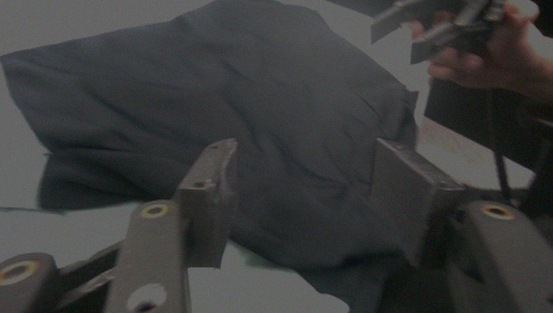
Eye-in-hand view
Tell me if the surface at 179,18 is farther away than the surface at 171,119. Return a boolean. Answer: True
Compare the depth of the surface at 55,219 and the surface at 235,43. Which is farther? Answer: The surface at 235,43.
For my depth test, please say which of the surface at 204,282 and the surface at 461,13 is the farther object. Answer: The surface at 461,13.
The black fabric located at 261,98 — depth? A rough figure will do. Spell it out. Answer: Twenty-four centimetres.
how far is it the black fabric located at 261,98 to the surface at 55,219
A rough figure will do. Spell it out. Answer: Sixteen centimetres.
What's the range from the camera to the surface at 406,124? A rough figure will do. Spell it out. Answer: Twenty-six centimetres.
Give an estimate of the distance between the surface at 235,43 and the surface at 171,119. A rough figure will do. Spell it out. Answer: Twelve centimetres.
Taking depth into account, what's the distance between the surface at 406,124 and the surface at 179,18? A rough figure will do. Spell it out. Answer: Twenty-four centimetres.
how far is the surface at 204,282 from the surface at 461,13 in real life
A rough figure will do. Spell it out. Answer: Thirty centimetres.
